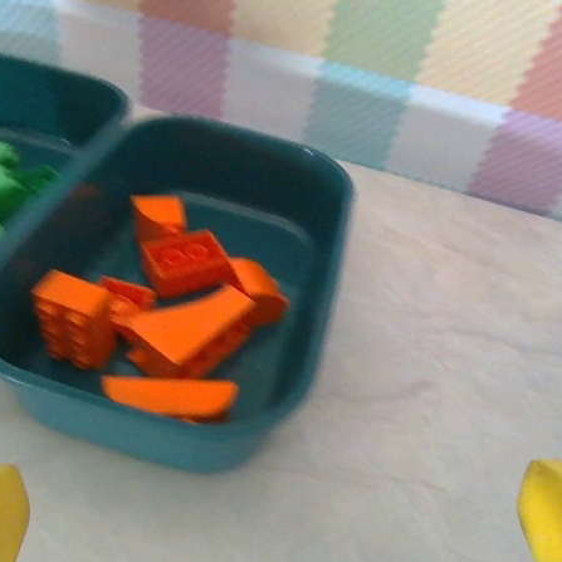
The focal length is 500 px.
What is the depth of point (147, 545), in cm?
22.1
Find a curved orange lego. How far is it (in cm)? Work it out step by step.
Position in the image: (252, 279)
Edge pixels: (241, 258), (276, 321)
Span in the image = √((276 − 241)² + (321 − 258)²) = 72 px
True span ≈ 4.6 cm
Distance = focal length × true span / span in the image = 500 × 4.6 / 72 = 31.9 cm
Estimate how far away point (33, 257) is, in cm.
25.8
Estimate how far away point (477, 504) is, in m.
0.26
